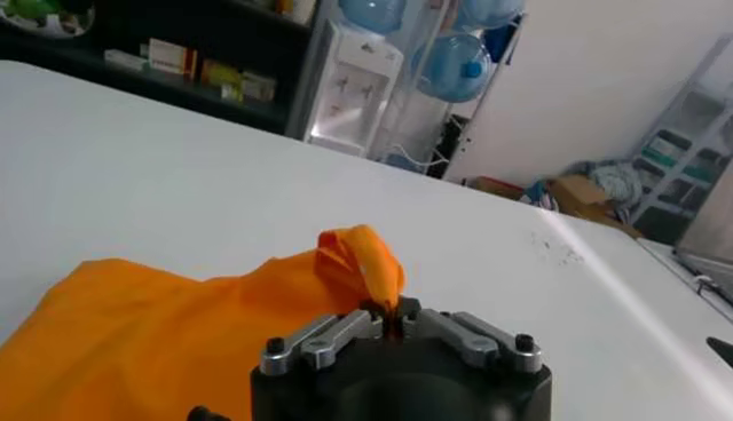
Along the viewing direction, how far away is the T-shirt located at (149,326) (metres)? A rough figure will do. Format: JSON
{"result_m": 0.25}
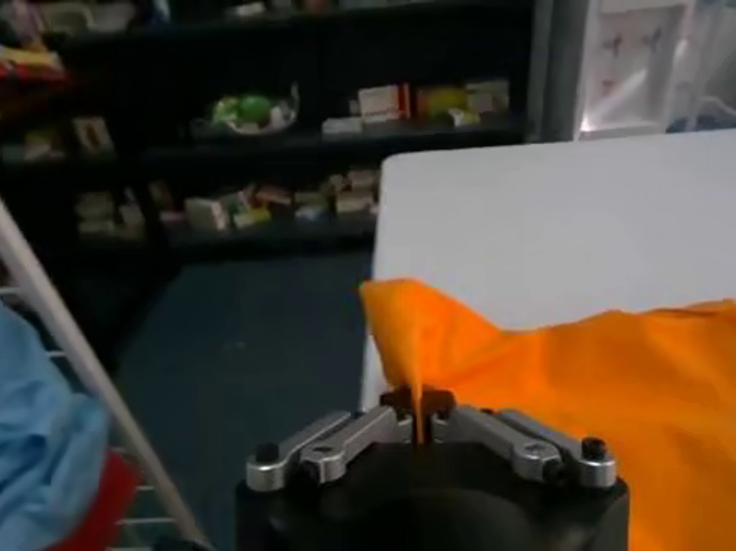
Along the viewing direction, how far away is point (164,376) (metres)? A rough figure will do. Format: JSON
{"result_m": 1.50}
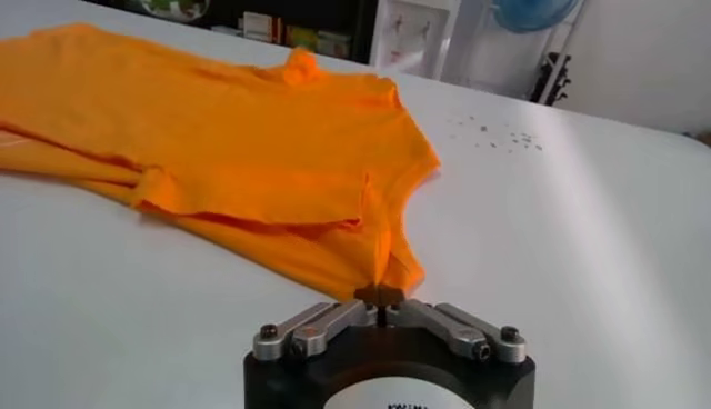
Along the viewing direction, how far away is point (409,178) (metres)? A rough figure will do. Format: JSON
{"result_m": 0.35}
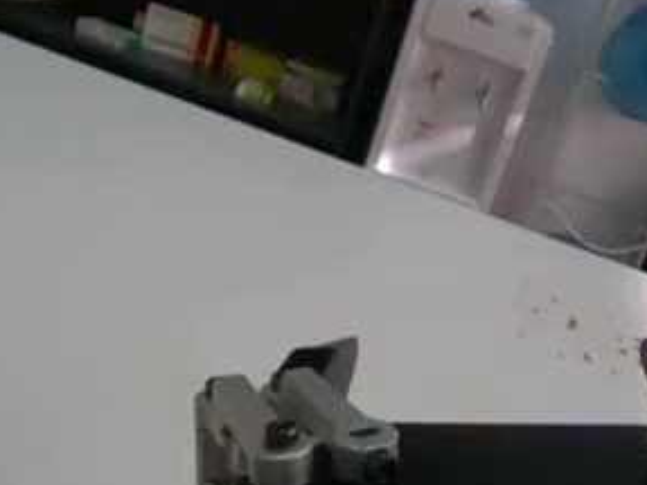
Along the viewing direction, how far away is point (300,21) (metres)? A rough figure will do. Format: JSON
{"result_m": 1.92}
